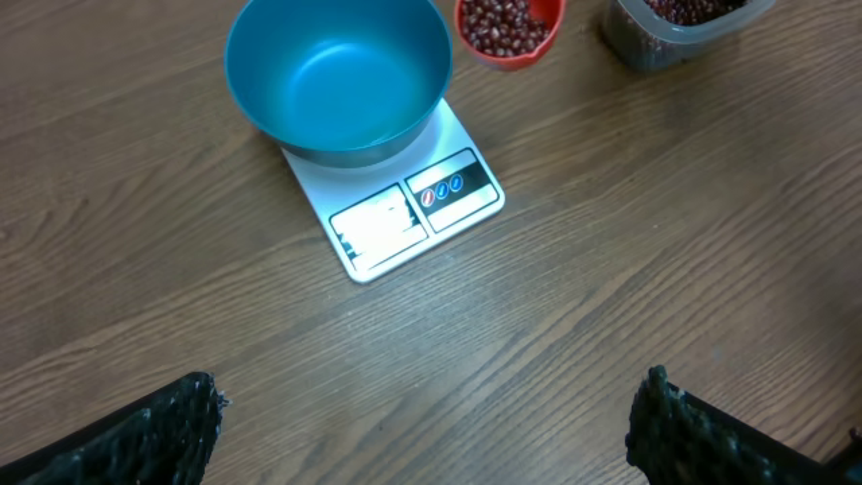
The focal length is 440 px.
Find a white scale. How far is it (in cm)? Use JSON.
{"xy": [393, 206], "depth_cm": 37.4}
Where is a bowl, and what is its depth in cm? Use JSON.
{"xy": [528, 59], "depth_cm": 26.5}
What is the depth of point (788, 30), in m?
0.480
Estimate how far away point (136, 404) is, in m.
0.076
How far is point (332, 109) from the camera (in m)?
0.378
